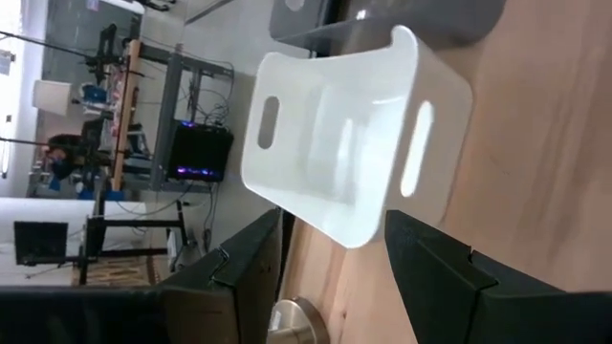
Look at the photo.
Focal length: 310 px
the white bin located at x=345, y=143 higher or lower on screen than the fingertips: Higher
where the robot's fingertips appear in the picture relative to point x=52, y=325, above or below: Above
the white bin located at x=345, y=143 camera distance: 32.0 centimetres
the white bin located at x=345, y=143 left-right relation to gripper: Right
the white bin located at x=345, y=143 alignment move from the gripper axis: Right 2.8 centimetres and down 2.4 centimetres
